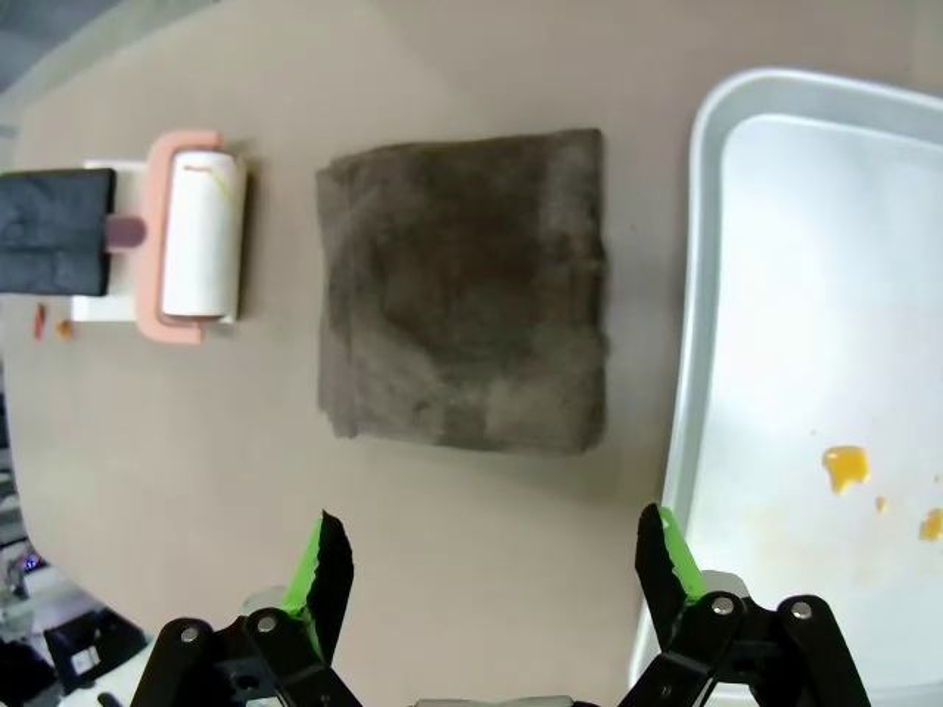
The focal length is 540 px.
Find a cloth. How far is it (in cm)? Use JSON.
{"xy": [463, 339], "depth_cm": 29.6}
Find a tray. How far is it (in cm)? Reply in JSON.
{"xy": [814, 345], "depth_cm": 21.8}
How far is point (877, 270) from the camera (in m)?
0.20
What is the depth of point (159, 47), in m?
0.42
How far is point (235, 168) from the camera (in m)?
0.31
